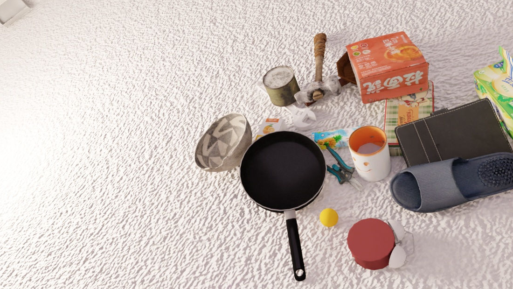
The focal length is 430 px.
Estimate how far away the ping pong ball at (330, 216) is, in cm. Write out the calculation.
Edge pixels: (319, 217), (338, 217)
Real span across the view ≈ 4.1 cm
Span in the image = 338 − 319 = 19 px
Distance from the camera = focal length × real span / span in the image = 430 × 4.1 / 19 = 92.8 cm
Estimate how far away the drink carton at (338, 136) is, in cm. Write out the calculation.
Edge pixels: (311, 134), (359, 127)
Real span across the view ≈ 11.9 cm
Span in the image = √((359 − 311)² + (134 − 127)²) = 49 px
Distance from the camera = focal length × real span / span in the image = 430 × 11.9 / 49 = 104.4 cm
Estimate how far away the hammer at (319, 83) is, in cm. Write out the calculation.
Edge pixels: (317, 33), (317, 100)
Real span across the view ≈ 19.0 cm
Span in the image = 100 − 33 = 67 px
Distance from the camera = focal length × real span / span in the image = 430 × 19.0 / 67 = 121.9 cm
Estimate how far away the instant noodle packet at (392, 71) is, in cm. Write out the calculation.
Edge pixels: (356, 80), (428, 64)
Real span across the view ≈ 18.9 cm
Span in the image = √((428 − 356)² + (80 − 64)²) = 74 px
Distance from the camera = focal length × real span / span in the image = 430 × 18.9 / 74 = 109.8 cm
